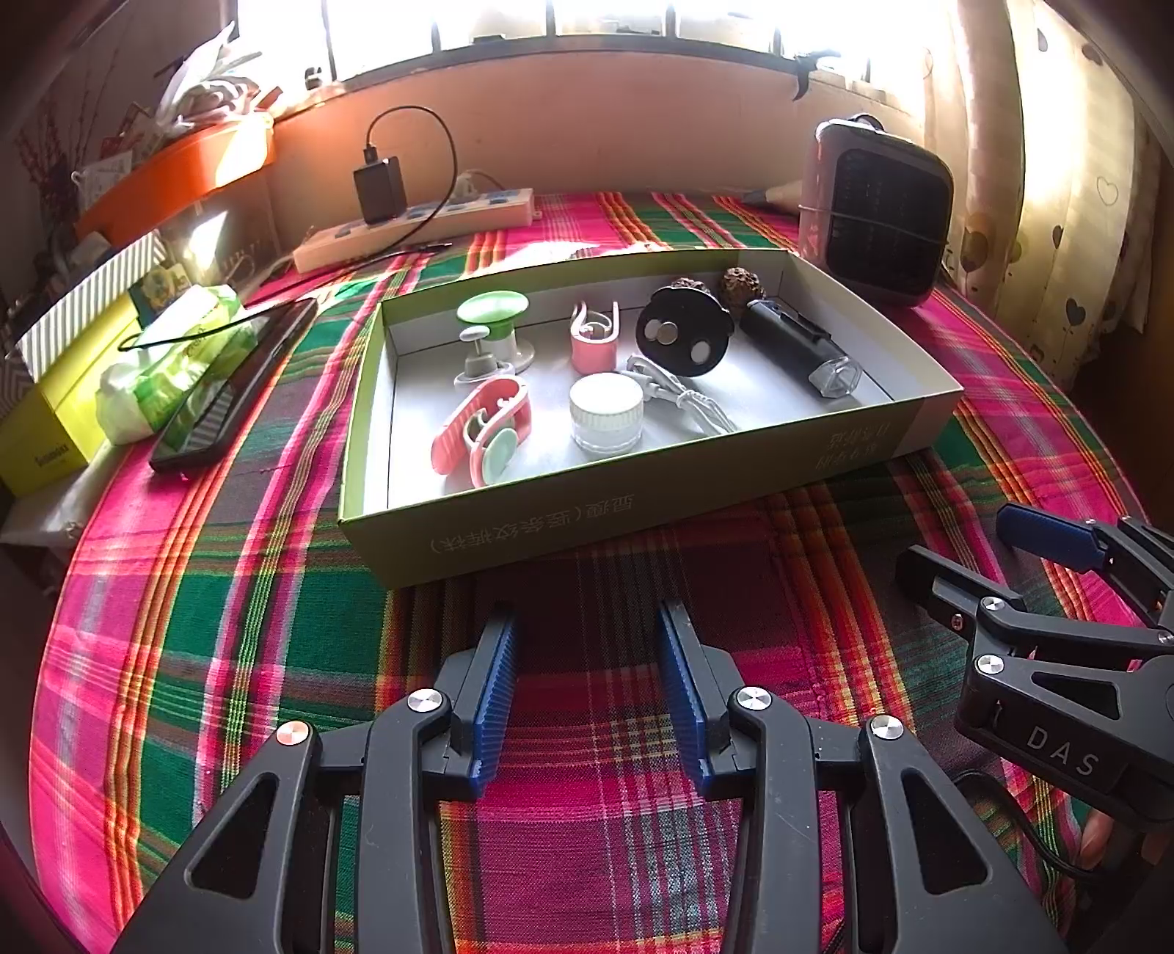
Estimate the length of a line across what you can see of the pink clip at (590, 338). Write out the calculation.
Physical size ≈ 2.1 cm
Edges: (571, 339), (618, 338)
Apparent size = √((618 − 571)² + (339 − 338)²) = 47 px
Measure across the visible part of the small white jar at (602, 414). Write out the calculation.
Physical size ≈ 2.6 cm
Edges: (571, 414), (643, 414)
Apparent size = 643 − 571 = 72 px
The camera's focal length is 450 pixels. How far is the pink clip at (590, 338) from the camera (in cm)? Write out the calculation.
Depth = focal length × physical size ÷ apparent size = 450 × 2.1 ÷ 47 = 20.1 cm
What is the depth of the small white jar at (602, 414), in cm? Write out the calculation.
Depth = focal length × physical size ÷ apparent size = 450 × 2.6 ÷ 72 = 16.2 cm
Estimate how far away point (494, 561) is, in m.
0.137
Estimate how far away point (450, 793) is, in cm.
6.4
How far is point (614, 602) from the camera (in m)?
0.132
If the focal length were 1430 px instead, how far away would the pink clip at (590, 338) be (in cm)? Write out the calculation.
Depth = focal length × physical size ÷ apparent size = 1430 × 2.1 ÷ 47 = 63.9 cm
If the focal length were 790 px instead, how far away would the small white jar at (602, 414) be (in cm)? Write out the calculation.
Depth = focal length × physical size ÷ apparent size = 790 × 2.6 ÷ 72 = 28.5 cm
